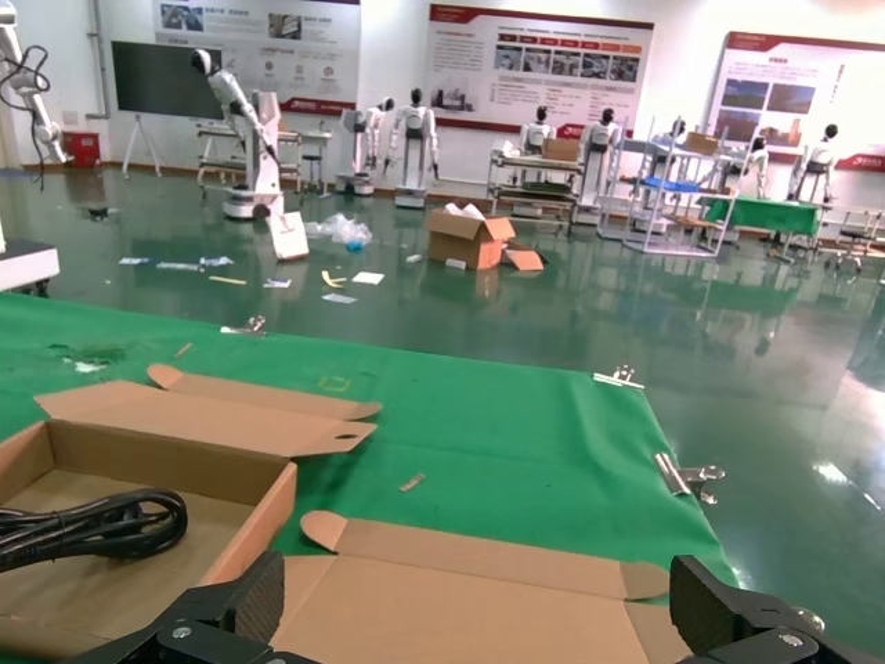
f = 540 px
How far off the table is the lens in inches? approx. 13.4in
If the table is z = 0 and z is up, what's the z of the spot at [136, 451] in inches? approx. 1.4in
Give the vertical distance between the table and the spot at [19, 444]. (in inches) approx. 1.9in
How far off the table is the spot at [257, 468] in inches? approx. 1.5in
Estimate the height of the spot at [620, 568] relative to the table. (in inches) approx. 0.0in
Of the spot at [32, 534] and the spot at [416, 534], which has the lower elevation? the spot at [416, 534]
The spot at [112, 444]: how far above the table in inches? approx. 1.5in
